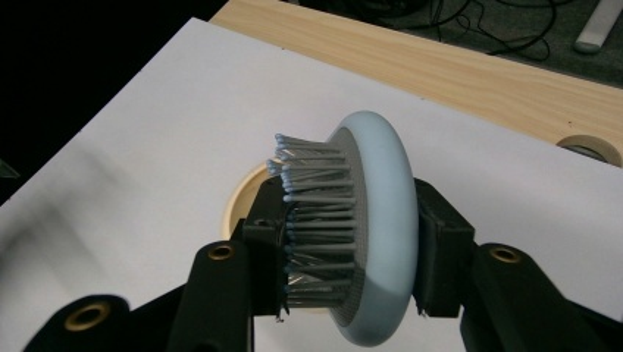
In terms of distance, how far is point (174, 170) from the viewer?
0.378 m

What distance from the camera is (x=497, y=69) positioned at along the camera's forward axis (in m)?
0.344

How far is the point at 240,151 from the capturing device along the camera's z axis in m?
0.363

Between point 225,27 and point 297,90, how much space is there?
0.230m

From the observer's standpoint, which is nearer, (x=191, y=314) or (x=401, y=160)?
(x=191, y=314)

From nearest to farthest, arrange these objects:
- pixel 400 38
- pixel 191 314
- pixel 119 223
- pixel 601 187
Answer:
pixel 191 314, pixel 601 187, pixel 119 223, pixel 400 38

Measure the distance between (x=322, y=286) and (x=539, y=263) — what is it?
0.228m

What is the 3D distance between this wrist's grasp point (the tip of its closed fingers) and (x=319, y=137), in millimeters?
234

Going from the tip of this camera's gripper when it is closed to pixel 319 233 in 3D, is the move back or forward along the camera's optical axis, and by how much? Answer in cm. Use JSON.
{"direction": "back", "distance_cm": 2.5}

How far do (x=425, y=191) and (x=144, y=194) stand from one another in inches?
14.29

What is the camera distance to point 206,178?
35.9 cm

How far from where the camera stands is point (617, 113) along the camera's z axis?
0.289 metres

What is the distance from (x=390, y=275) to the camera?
76 millimetres

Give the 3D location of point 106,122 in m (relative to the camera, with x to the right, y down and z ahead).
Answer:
(-0.293, -0.077, 0.455)

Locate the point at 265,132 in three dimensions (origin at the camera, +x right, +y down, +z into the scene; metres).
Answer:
(-0.052, -0.049, 0.365)

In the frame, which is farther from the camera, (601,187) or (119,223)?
(119,223)

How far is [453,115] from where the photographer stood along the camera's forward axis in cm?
31.0

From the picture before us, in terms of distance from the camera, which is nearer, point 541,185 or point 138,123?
point 541,185

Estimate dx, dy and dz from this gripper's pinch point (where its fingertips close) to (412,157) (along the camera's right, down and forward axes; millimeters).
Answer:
(87, -24, 190)

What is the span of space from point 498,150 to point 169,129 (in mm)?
374

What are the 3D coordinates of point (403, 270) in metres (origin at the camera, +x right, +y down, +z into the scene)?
(0.022, 0.022, 0.076)

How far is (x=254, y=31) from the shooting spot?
0.491 metres

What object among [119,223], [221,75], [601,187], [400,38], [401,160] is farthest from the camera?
[221,75]

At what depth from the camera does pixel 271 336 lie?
0.265 meters

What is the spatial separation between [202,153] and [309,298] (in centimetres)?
32.4

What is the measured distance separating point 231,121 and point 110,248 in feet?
0.647

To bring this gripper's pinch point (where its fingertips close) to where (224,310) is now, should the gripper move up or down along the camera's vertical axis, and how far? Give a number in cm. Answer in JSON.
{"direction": "down", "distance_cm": 1.6}
